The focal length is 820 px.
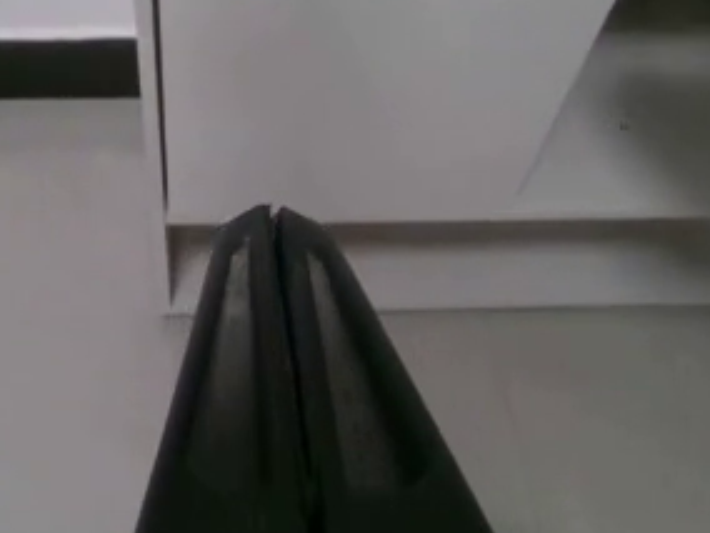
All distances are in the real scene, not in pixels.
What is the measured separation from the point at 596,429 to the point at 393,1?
0.441 metres

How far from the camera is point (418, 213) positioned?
0.638 meters

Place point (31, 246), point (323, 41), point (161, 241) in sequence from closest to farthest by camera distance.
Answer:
1. point (323, 41)
2. point (161, 241)
3. point (31, 246)

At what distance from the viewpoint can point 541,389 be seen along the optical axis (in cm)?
75.6

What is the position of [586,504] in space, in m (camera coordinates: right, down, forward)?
(0.184, 0.195, 0.705)

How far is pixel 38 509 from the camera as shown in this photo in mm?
603

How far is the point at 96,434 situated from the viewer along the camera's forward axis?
648 millimetres

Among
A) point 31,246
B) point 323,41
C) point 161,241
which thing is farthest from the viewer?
point 31,246

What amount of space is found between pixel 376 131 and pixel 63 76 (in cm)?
41.1

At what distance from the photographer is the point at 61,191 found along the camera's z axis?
30.08 inches

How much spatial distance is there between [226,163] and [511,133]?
19.6cm

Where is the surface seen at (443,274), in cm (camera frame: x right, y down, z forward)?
(7.6, 0.7, 77.4)

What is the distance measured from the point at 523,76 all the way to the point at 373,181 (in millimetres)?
125

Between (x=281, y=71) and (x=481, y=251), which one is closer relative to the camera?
(x=281, y=71)

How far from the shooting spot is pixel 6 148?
0.777 metres

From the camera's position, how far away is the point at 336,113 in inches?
20.99

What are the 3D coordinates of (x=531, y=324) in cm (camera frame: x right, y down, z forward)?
(15.7, 5.4, 79.2)

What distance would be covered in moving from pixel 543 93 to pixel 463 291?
260 mm

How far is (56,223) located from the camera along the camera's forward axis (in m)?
0.745

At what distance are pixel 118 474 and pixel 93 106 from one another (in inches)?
15.68

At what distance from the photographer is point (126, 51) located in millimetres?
783

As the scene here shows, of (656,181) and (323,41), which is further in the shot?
(656,181)

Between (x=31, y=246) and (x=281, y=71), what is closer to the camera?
(x=281, y=71)
